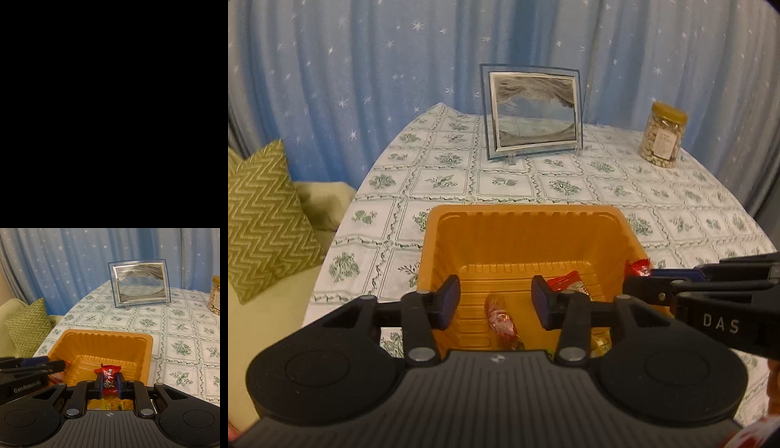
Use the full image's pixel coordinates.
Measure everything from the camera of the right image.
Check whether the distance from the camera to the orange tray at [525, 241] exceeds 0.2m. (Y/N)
Y
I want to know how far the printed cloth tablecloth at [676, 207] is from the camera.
39.7cm
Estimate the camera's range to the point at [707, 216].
38.1cm
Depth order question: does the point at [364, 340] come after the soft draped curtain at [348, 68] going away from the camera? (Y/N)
N
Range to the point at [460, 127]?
58.3cm
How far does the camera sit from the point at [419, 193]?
37.7cm
